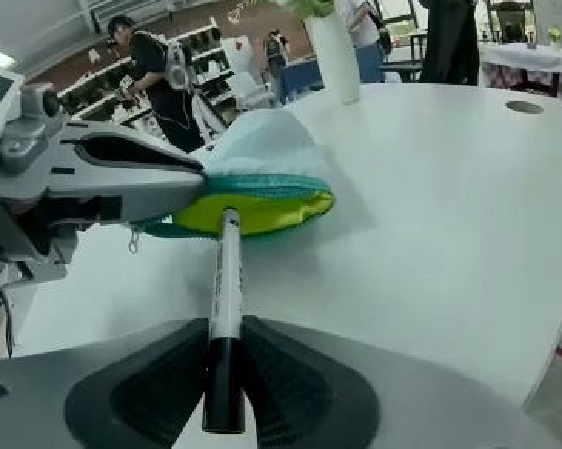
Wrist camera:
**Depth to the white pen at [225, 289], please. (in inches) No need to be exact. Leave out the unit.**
5

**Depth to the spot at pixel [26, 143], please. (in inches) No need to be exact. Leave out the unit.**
3

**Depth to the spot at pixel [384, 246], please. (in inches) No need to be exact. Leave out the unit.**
6

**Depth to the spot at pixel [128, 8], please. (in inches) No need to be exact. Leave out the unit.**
85

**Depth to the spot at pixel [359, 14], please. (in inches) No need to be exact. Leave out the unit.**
70

